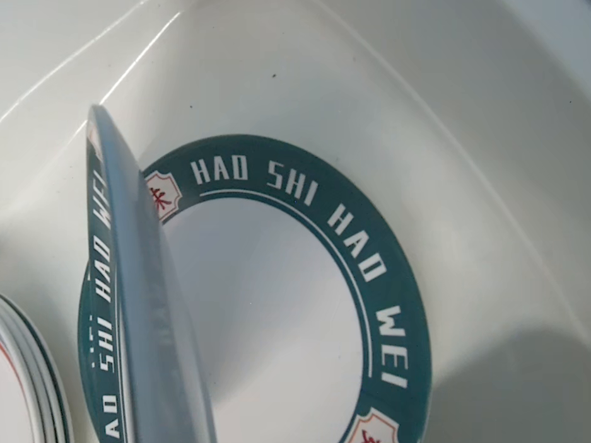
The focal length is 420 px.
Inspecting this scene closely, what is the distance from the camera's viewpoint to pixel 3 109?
0.716ft

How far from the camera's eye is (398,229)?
185 mm

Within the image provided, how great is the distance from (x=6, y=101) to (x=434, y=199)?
222 mm

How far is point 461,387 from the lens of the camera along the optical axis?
0.564ft

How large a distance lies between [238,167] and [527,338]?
127 mm

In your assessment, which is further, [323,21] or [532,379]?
[323,21]

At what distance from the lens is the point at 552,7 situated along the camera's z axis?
0.314 ft

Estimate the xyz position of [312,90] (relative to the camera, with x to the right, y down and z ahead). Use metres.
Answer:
(0.005, -0.054, 0.204)

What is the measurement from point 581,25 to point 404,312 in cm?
9.7

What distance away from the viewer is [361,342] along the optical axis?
6.90 inches

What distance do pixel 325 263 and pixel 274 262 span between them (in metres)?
0.025

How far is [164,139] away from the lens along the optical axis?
0.759 feet

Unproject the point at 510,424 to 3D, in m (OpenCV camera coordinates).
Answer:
(0.074, 0.069, 0.166)

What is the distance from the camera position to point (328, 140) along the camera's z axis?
0.200 m

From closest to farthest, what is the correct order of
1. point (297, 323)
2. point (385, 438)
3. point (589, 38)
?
point (589, 38), point (385, 438), point (297, 323)

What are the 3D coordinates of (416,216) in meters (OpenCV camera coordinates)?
(0.045, -0.001, 0.183)

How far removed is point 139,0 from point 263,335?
0.556 ft

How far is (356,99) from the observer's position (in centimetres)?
19.6

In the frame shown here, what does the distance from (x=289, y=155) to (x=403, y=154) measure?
0.045 meters

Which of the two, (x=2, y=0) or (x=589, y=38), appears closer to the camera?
(x=589, y=38)

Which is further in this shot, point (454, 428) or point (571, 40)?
point (454, 428)

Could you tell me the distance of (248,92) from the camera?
0.216 meters

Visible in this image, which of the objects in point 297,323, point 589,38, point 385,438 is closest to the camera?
point 589,38
